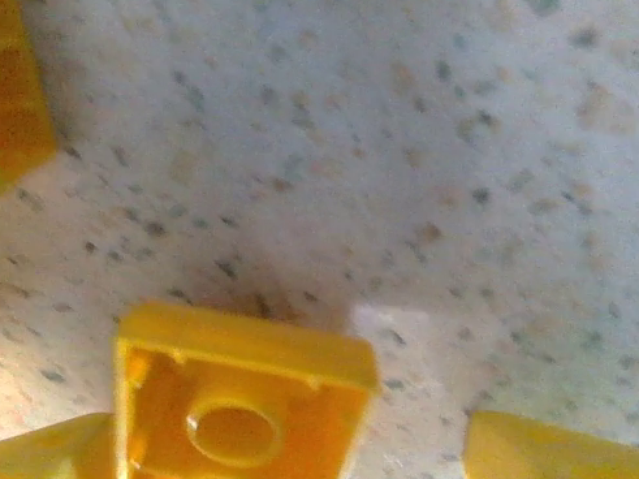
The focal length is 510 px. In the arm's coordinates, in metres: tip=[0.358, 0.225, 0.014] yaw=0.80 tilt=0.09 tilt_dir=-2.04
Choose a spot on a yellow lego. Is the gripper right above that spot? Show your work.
Yellow lego: at (240, 409)
Spot straight below the gripper: (294, 437)
Gap right in the picture ≈ -0.008 m
Gap up in the picture ≈ 0.011 m
Picture right, in the arm's axes = (cos(yaw), sin(yaw)) = (cos(0.80), sin(0.80)) = (0.697, 0.717)
Picture up, in the arm's axes = (-sin(yaw), cos(yaw)) = (-0.717, 0.697)
Move = gap right * picture right + gap up * picture up = -0.008 * (0.697, 0.717) + 0.011 * (-0.717, 0.697) = (-0.013, 0.002) m
Goal = tip + move = (0.358, 0.225) + (-0.013, 0.002) = (0.345, 0.227) m
Distance to move = sqrt((-0.013)^2 + 0.002^2) = 0.013 m
Lined up (within 0.02 m)? 0.013 < 0.02, so yes
